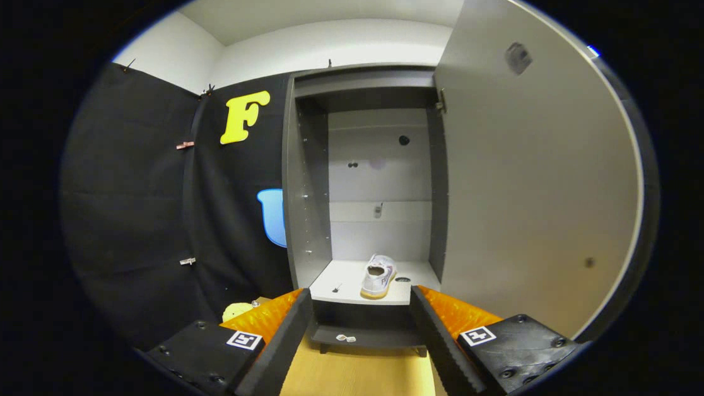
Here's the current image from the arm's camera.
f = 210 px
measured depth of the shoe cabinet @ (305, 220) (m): 0.507
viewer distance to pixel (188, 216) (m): 0.765
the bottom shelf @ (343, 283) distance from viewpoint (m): 0.518
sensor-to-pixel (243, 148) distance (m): 0.821
